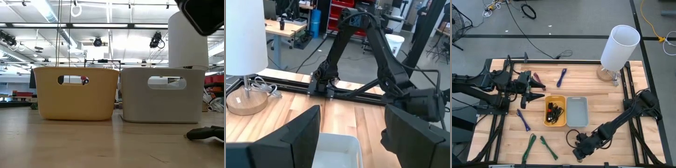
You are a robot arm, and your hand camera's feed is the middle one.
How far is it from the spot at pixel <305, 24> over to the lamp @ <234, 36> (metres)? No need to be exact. 1.89 m
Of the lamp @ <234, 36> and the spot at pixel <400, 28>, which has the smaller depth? The lamp @ <234, 36>
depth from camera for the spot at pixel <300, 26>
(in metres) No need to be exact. 2.08 m
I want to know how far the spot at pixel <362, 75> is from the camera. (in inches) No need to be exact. 116 in
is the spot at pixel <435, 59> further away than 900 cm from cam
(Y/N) N
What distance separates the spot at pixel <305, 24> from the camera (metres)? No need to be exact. 2.19 m
